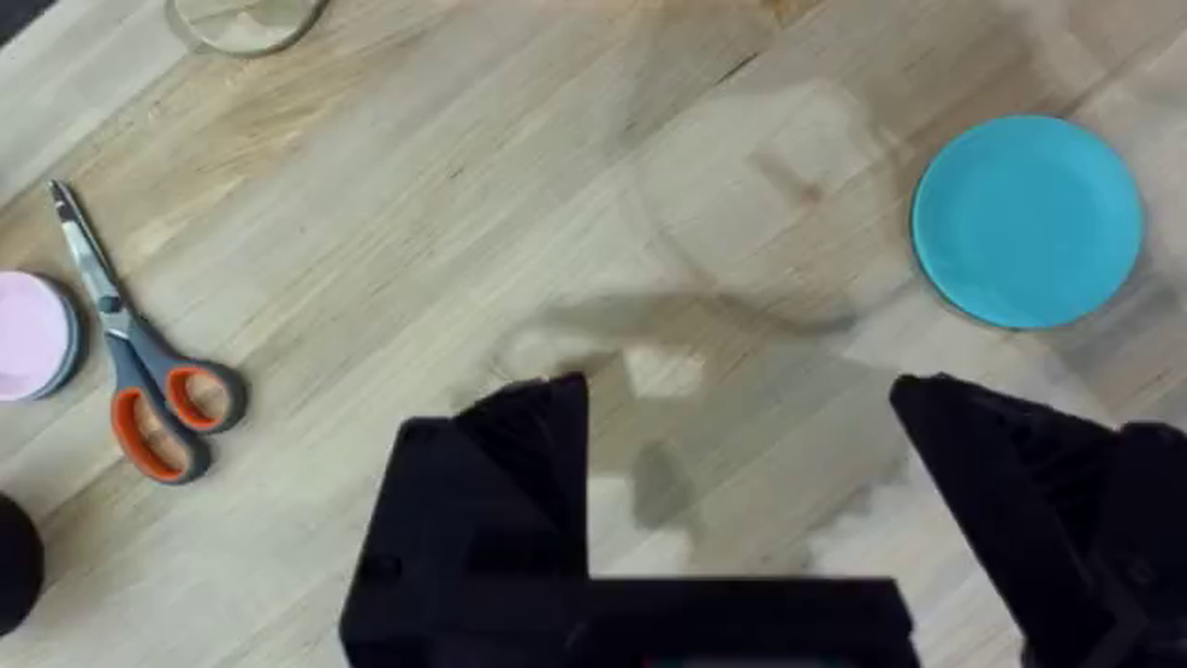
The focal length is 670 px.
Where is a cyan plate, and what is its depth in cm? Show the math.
Position in the image: (1026, 219)
Edges: (1027, 115), (1027, 329)
Apparent size = 329 − 115 = 214 px
Physical size ≈ 11.5 cm
Depth = focal length × physical size / apparent size = 670 × 11.5 / 214 = 36.0 cm
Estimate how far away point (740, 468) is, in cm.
37.7
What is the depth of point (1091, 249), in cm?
35.8
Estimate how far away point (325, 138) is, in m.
0.416
